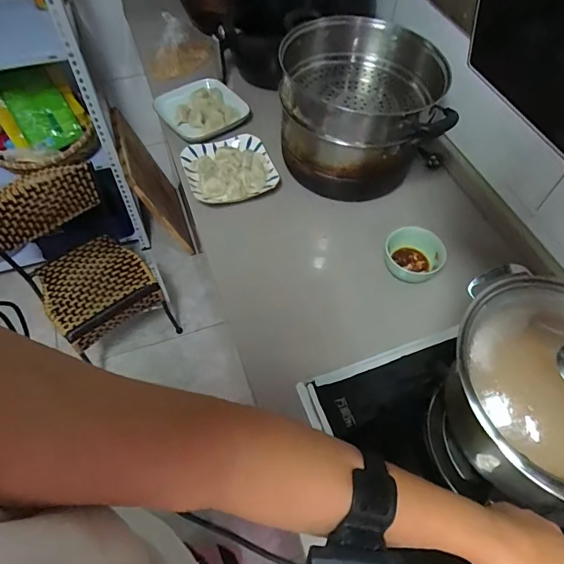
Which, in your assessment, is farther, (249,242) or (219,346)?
(219,346)

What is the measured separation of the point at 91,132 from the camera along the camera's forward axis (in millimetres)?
1304

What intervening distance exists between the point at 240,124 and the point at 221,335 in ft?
2.445

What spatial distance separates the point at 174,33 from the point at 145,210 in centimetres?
65.0

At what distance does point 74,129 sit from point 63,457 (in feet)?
4.326

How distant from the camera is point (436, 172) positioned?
3.020ft

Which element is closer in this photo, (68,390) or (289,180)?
(68,390)

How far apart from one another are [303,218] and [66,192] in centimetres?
75.8

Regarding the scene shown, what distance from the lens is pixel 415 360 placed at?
723 mm

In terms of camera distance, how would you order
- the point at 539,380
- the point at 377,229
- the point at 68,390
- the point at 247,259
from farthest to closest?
1. the point at 247,259
2. the point at 377,229
3. the point at 539,380
4. the point at 68,390

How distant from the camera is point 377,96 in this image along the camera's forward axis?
2.934 ft

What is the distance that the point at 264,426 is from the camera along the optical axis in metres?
0.324

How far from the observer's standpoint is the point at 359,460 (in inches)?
13.41

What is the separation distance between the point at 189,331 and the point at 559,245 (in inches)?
47.28

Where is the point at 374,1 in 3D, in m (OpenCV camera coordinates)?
(0.232, -0.699, 1.054)

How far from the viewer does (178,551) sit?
44.3cm

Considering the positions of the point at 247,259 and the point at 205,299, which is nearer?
the point at 247,259

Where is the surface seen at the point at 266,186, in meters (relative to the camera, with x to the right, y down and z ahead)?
(-0.031, -0.195, 0.868)

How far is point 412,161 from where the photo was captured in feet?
2.893

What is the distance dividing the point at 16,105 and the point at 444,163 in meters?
1.196

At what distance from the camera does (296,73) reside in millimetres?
872

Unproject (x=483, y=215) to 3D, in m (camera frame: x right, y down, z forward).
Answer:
(0.412, -0.136, 0.867)

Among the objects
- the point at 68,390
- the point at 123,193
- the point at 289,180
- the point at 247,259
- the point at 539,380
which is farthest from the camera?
the point at 123,193
